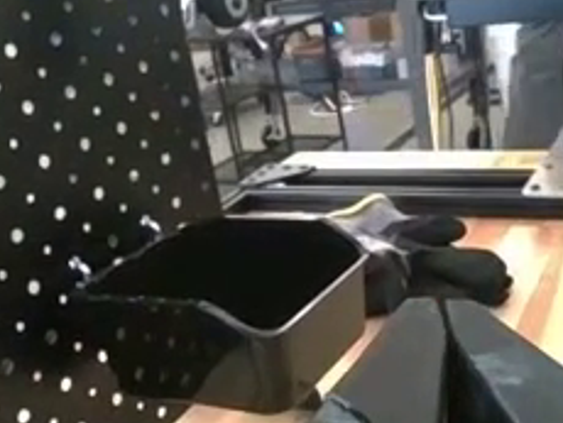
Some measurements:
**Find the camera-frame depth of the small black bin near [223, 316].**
I'd say 0.315m.

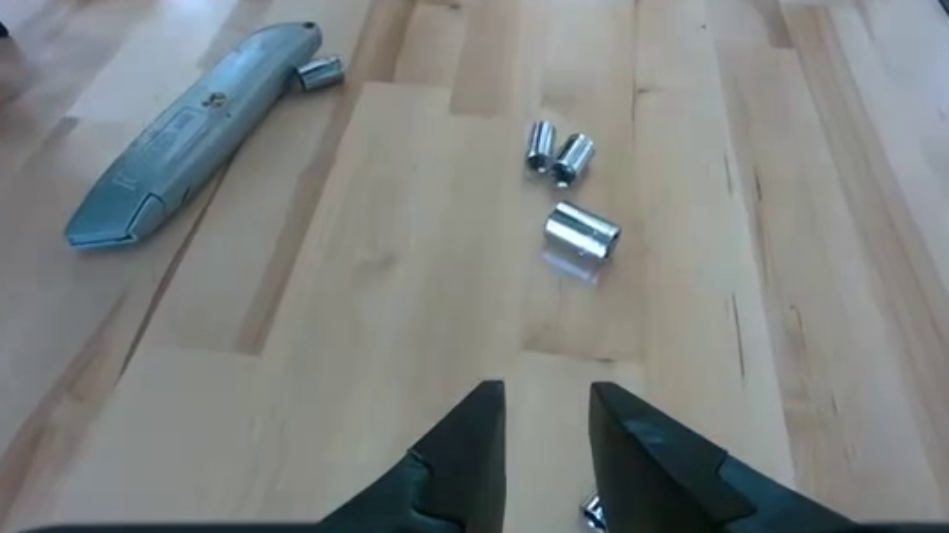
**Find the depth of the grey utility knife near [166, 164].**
I'd say 0.224m.

